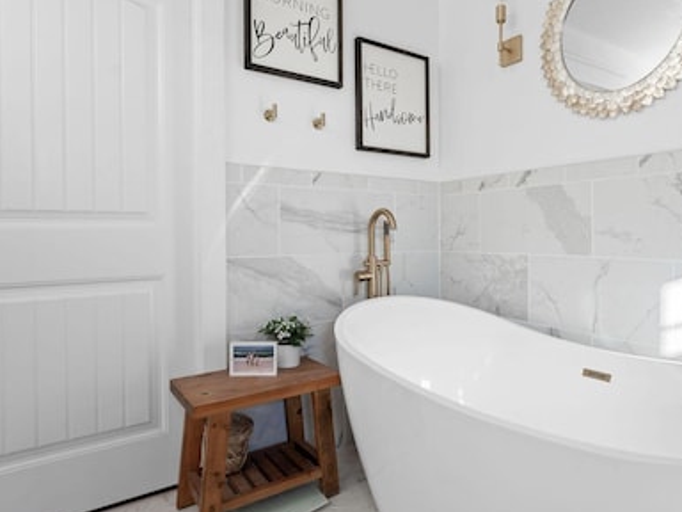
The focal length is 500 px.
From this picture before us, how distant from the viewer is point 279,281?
195 cm

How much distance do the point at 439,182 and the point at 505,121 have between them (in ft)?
1.55

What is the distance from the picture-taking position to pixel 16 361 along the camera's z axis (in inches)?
64.7

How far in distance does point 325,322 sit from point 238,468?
1.96ft

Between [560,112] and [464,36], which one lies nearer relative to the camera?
[560,112]

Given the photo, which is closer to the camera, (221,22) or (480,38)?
(221,22)

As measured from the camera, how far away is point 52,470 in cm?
170

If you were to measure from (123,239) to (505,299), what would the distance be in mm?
1426

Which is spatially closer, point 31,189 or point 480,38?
point 31,189

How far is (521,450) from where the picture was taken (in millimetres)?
873

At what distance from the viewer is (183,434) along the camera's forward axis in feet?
5.74

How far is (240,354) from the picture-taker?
67.3 inches

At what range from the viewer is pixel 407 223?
226 centimetres

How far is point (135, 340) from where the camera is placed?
1.79 metres

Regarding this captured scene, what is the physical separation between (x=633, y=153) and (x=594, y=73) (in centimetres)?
34

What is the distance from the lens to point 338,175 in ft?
6.78

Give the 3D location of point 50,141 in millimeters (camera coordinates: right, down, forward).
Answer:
(-843, -348, 1640)

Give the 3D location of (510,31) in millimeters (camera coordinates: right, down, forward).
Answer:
(717, -945, 1952)

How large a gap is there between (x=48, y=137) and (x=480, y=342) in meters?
1.56

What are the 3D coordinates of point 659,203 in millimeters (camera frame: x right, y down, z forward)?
(1016, -166, 1425)

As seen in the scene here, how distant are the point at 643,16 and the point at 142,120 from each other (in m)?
1.68
